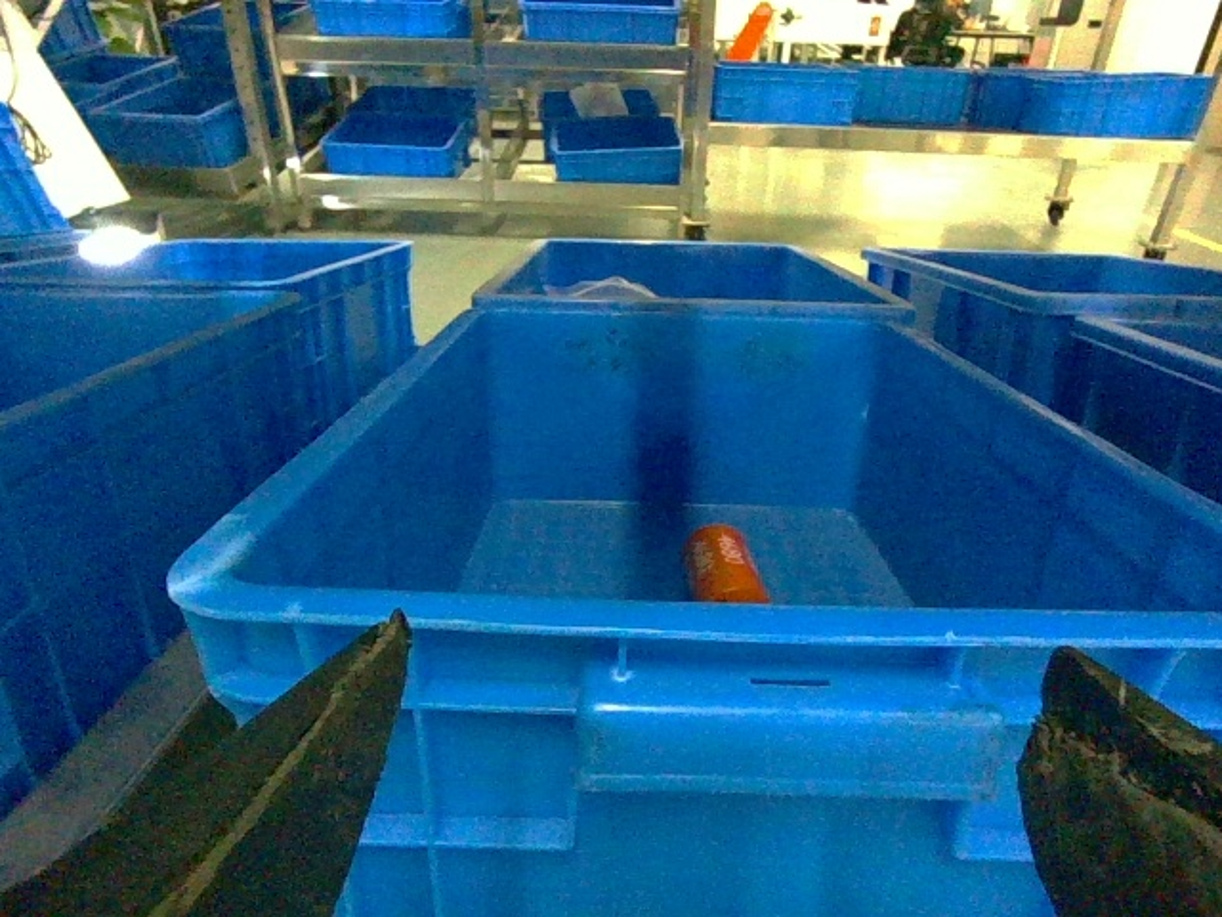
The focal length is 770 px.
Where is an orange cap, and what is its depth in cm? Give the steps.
Location: (722, 574)
Opposite edges: (690, 583), (751, 557)
Span in pixels = √((751 − 690)² + (583 − 557)²) = 66 px
Physical span ≈ 4.1 cm
Depth = focal length × physical span / span in pixels = 770 × 4.1 / 66 = 47.8 cm
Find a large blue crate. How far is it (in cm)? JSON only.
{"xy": [804, 755], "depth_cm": 18.5}
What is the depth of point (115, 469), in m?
0.38
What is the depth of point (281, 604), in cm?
18.7
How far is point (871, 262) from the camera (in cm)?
99.6
